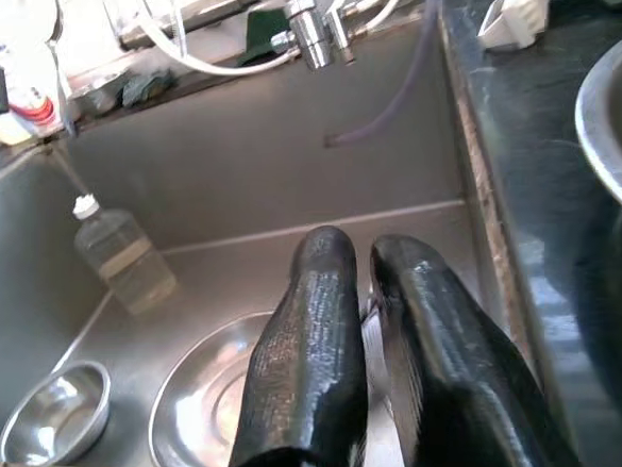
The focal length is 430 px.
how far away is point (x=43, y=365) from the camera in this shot Estimated at 522 mm.
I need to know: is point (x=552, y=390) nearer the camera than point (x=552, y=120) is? yes
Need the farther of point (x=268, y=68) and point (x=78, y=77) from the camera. Point (x=78, y=77).
